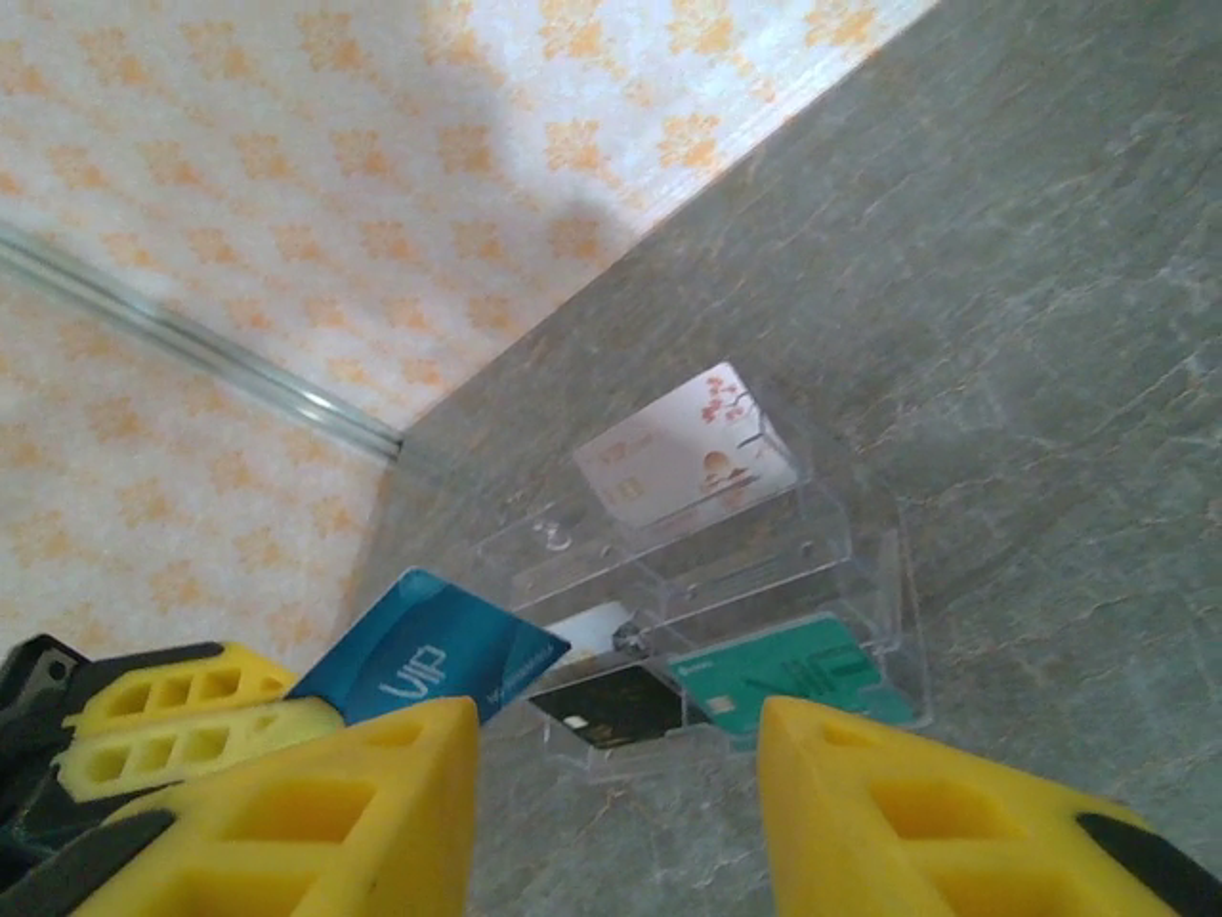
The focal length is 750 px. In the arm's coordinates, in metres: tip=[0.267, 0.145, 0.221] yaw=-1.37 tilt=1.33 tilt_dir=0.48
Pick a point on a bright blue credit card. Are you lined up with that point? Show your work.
Bright blue credit card: pixel (430, 650)
Spot straight below the gripper: below the picture
Gap right in the picture ≈ -0.098 m
Gap up in the picture ≈ 0.059 m
Picture right, in the arm's axes = (cos(yaw), sin(yaw)) = (cos(-1.37), sin(-1.37)) = (0.199, -0.980)
Picture up, in the arm's axes = (-sin(yaw), cos(yaw)) = (0.980, 0.199)
Move = gap right * picture right + gap up * picture up = -0.098 * (0.199, -0.980) + 0.059 * (0.980, 0.199) = (0.038, 0.108) m
Goal = tip + move = (0.267, 0.145) + (0.038, 0.108) = (0.305, 0.253) m
Length of the move = sqrt(0.038^2 + 0.108^2) = 0.114 m
Lined up (within 0.02 m)? 0.114 >= 0.02, so no
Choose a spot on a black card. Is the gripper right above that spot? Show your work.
Black card: pixel (611, 707)
Spot straight below the gripper: below the picture
Gap right in the picture ≈ -0.195 m
Gap up in the picture ≈ 0.120 m
Picture right, in the arm's axes = (cos(yaw), sin(yaw)) = (cos(-1.37), sin(-1.37)) = (0.199, -0.980)
Picture up, in the arm's axes = (-sin(yaw), cos(yaw)) = (0.980, 0.199)
Move = gap right * picture right + gap up * picture up = -0.195 * (0.199, -0.980) + 0.120 * (0.980, 0.199) = (0.079, 0.215) m
Goal = tip + move = (0.267, 0.145) + (0.079, 0.215) = (0.346, 0.360) m
Length of the move = sqrt(0.079^2 + 0.215^2) = 0.229 m
Lined up (within 0.02 m)? 0.229 >= 0.02, so no
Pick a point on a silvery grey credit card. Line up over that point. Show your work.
Silvery grey credit card: pixel (688, 459)
Spot straight below the gripper: below the picture
Gap right in the picture ≈ -0.082 m
Gap up in the picture ≈ 0.172 m
Picture right, in the arm's axes = (cos(yaw), sin(yaw)) = (cos(-1.37), sin(-1.37)) = (0.199, -0.980)
Picture up, in the arm's axes = (-sin(yaw), cos(yaw)) = (0.980, 0.199)
Move = gap right * picture right + gap up * picture up = -0.082 * (0.199, -0.980) + 0.172 * (0.980, 0.199) = (0.152, 0.115) m
Goal = tip + move = (0.267, 0.145) + (0.152, 0.115) = (0.419, 0.260) m
Length of the move = sqrt(0.152^2 + 0.115^2) = 0.191 m
Lined up already (within 0.02 m)? 0.191 >= 0.02, so no
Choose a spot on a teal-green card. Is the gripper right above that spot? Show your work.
Teal-green card: pixel (791, 679)
Spot straight below the gripper: below the picture
Gap right in the picture ≈ -0.092 m
Gap up in the picture ≈ 0.098 m
Picture right, in the arm's axes = (cos(yaw), sin(yaw)) = (cos(-1.37), sin(-1.37)) = (0.199, -0.980)
Picture up, in the arm's axes = (-sin(yaw), cos(yaw)) = (0.980, 0.199)
Move = gap right * picture right + gap up * picture up = -0.092 * (0.199, -0.980) + 0.098 * (0.980, 0.199) = (0.078, 0.110) m
Goal = tip + move = (0.267, 0.145) + (0.078, 0.110) = (0.345, 0.255) m
Length of the move = sqrt(0.078^2 + 0.110^2) = 0.135 m
Lined up (within 0.02 m)? 0.135 >= 0.02, so no
